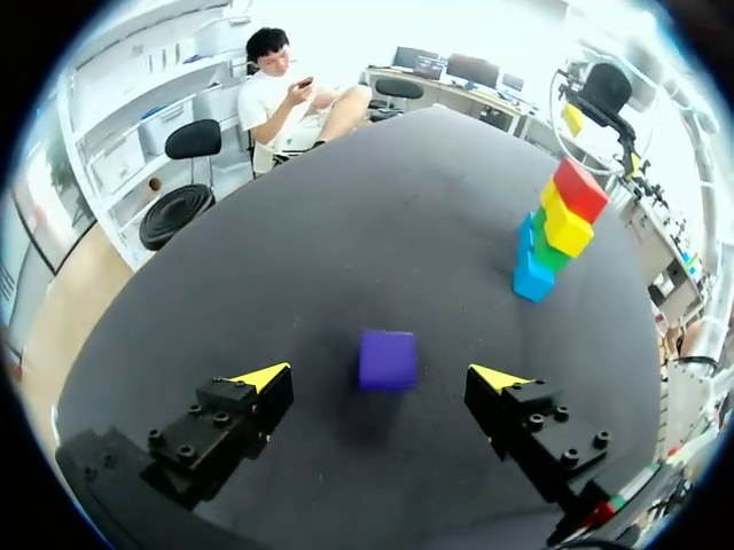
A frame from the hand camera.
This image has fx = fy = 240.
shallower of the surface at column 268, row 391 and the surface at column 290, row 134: The surface at column 268, row 391
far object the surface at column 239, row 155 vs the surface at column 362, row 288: The surface at column 239, row 155
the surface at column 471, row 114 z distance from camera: 219.7 centimeters
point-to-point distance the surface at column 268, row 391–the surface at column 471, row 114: 313.8 centimeters
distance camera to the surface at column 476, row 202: 28.6 centimeters
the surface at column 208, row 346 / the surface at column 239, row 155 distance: 185.0 centimeters
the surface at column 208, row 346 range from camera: 13.8 centimeters
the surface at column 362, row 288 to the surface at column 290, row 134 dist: 114.2 centimeters
